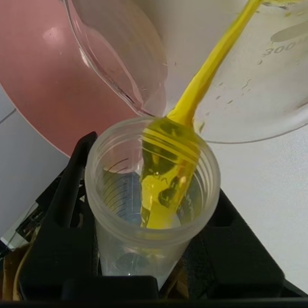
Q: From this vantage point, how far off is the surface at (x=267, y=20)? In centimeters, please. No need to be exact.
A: 17
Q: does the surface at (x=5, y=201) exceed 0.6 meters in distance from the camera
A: No
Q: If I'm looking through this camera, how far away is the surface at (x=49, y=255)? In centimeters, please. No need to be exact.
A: 7
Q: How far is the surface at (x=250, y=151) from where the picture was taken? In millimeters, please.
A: 243
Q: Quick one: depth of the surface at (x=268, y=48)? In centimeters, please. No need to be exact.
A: 18
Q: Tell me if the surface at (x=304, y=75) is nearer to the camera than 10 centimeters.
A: No
